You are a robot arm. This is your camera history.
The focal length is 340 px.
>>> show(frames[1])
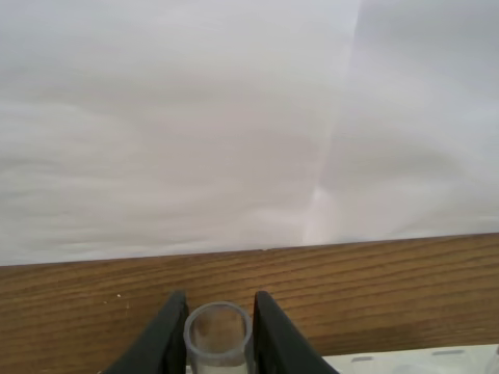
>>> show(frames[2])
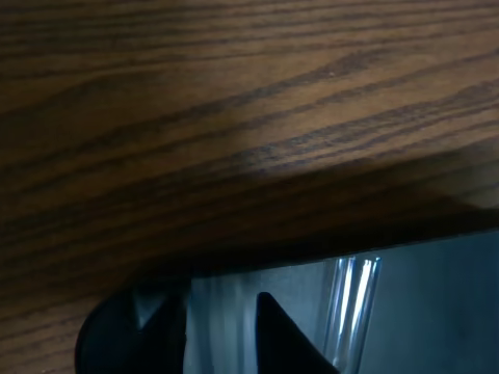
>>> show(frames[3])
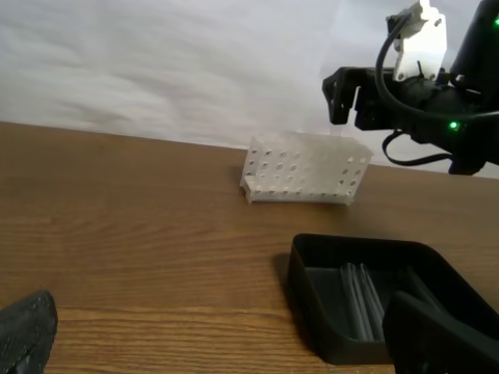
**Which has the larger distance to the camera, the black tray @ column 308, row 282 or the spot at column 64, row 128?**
spot at column 64, row 128

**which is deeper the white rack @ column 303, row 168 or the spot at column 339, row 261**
white rack @ column 303, row 168

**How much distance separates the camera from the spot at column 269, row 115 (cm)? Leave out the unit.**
63.7

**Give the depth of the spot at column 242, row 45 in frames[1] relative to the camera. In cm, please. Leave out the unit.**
19.4

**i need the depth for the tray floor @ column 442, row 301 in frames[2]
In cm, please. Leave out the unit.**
15.4

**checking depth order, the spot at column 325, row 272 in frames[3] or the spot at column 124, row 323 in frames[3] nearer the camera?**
spot at column 124, row 323 in frames[3]

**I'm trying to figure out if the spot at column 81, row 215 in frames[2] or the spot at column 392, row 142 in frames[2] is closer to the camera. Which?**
spot at column 81, row 215 in frames[2]

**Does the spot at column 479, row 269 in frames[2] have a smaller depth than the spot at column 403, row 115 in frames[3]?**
Yes.

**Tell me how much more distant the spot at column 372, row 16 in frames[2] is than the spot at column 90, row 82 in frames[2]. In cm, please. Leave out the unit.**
2.3

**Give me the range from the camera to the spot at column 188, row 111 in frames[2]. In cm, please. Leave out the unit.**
12.8

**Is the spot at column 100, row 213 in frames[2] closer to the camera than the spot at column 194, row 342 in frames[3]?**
Yes.

